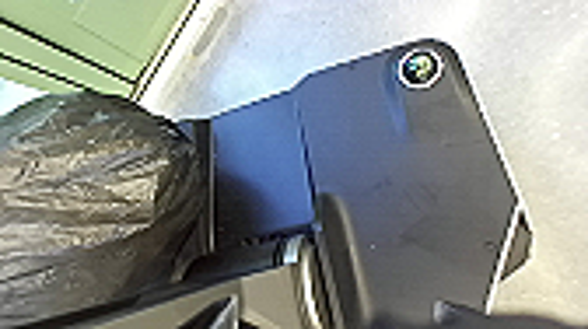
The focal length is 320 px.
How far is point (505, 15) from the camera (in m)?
0.617
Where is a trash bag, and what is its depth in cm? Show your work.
Position in the image: (103, 187)
Endpoints: (105, 96), (105, 299)
Apparent size = 299 − 96 = 203 px
Actual size ≈ 22.2 cm
Depth = focal length × actual size ÷ apparent size = 320 × 22.2 ÷ 203 = 35.0 cm
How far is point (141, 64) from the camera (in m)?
0.926
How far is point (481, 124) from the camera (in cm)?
39.9
